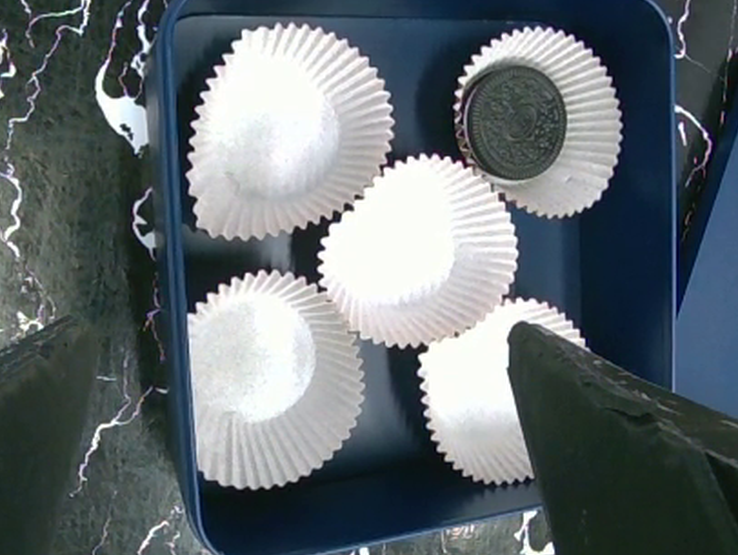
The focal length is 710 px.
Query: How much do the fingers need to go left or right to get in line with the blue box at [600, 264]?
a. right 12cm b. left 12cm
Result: a.
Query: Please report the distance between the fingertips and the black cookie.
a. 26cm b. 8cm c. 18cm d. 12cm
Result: c.
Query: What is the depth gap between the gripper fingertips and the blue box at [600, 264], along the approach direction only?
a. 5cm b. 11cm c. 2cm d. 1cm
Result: b.
